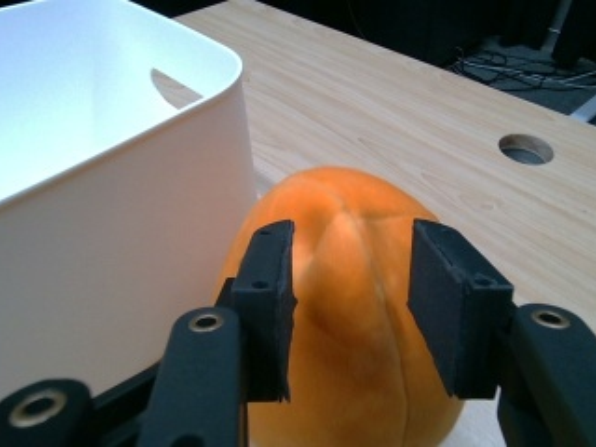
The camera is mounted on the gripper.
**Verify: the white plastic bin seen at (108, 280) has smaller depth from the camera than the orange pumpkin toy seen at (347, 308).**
No.

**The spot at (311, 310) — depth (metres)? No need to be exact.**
0.11 metres.

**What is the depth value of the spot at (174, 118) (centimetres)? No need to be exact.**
15 centimetres.

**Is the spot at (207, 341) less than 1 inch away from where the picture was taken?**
No.

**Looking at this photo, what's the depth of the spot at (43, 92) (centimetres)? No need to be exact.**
28 centimetres.

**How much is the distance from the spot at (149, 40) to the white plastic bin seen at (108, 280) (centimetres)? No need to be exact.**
16 centimetres.

